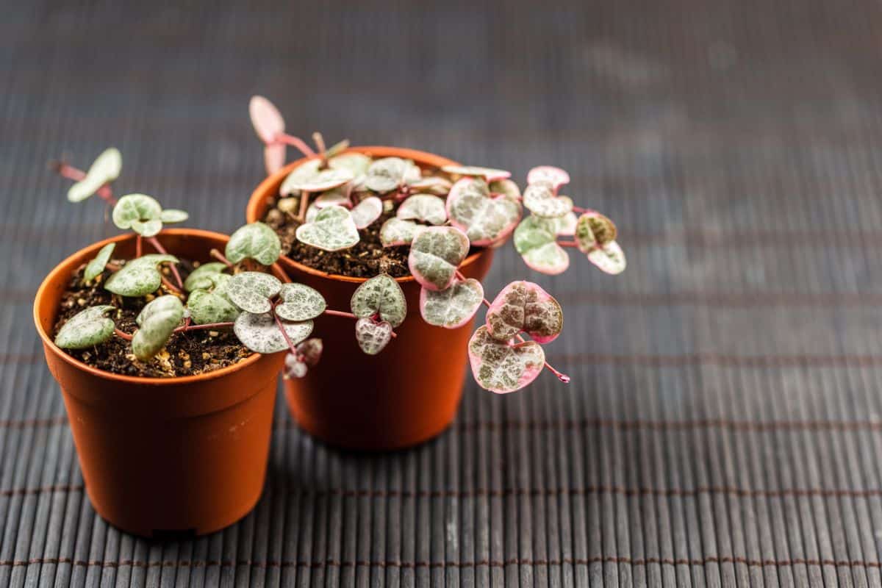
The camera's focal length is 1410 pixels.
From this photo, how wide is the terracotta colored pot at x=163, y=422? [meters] Somewhere near 0.054 meters.
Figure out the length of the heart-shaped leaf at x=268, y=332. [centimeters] About 1.7 centimeters.
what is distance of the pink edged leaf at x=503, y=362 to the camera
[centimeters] Estimated at 32.4 centimeters.
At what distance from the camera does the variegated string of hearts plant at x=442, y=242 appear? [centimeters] About 32.5 centimeters from the camera.
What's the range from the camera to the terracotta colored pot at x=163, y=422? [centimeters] 32.6 centimeters from the camera.
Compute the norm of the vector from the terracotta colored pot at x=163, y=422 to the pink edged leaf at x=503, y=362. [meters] About 0.080 meters apart.
